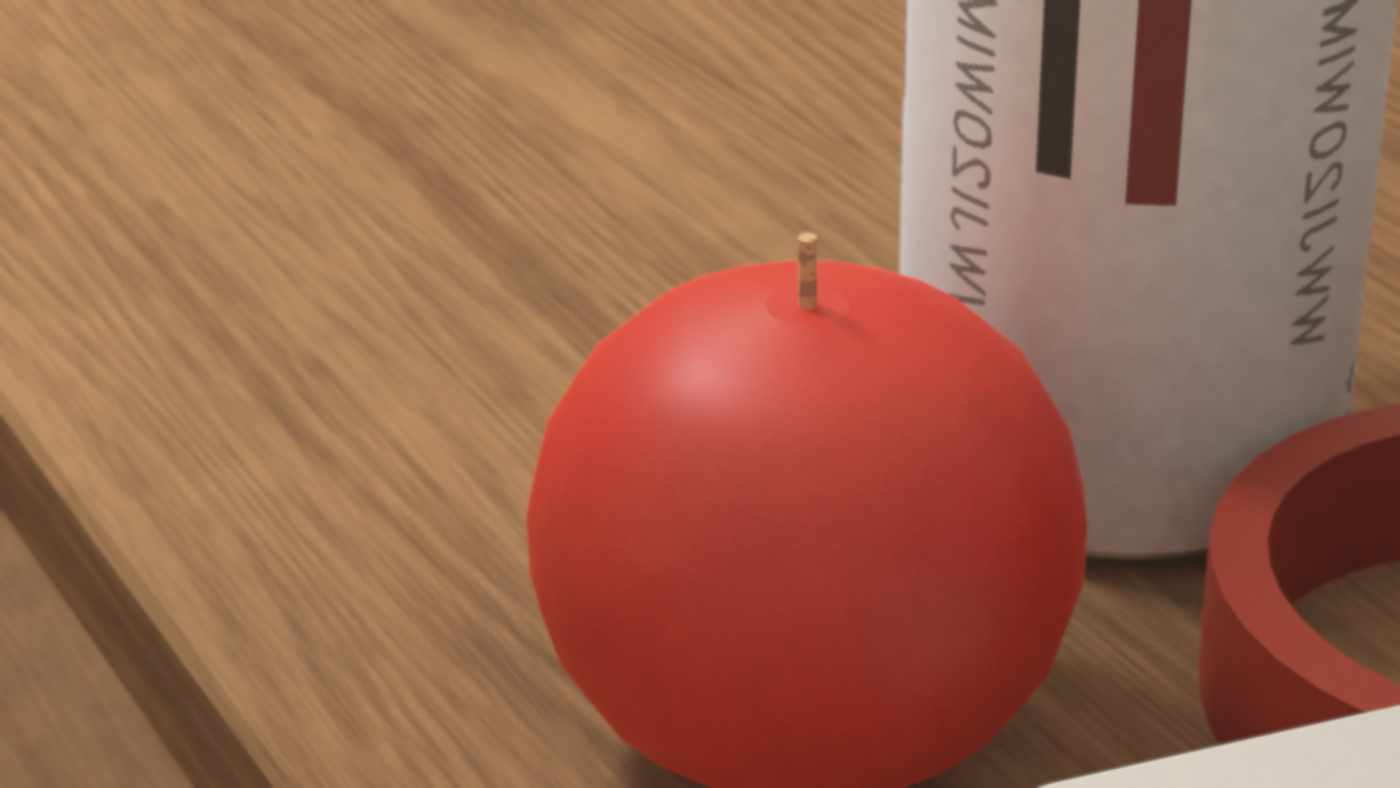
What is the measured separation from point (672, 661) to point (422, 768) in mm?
60

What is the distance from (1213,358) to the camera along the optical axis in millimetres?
450

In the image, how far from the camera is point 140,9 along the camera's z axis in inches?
26.24

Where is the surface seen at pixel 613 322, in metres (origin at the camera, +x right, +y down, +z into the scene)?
(-0.016, -0.013, 0.542)

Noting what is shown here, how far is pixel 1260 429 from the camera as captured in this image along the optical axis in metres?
0.46

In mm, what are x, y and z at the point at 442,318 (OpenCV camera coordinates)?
(-47, -14, 544)

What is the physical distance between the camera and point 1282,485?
448mm

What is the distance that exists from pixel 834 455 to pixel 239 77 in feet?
0.94

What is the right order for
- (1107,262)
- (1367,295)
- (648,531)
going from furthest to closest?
(1367,295), (1107,262), (648,531)

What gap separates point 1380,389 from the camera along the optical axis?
0.52 metres

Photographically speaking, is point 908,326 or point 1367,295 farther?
point 1367,295

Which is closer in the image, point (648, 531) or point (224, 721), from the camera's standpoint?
point (648, 531)

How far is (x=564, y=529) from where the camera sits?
39.8 centimetres

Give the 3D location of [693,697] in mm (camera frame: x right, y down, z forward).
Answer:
(-1, 39, 389)

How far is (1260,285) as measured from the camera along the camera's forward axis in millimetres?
446

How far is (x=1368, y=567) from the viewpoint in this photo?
0.47m

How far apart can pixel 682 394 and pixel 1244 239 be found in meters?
0.10

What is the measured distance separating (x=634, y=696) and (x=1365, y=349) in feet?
0.62

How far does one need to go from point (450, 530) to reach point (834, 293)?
4.20 inches

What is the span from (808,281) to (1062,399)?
73 millimetres

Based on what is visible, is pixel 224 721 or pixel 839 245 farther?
pixel 839 245

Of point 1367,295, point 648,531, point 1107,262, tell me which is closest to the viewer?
point 648,531

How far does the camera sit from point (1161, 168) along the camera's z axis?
43.2cm
